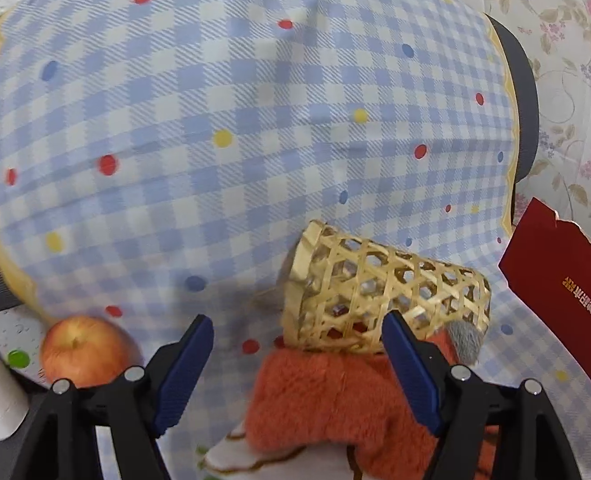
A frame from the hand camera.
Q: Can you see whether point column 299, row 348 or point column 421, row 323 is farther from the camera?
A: The farther one is point column 299, row 348.
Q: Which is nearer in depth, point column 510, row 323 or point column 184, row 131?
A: Going with point column 184, row 131.
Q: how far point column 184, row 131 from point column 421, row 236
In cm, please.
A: It's about 25.0 cm.
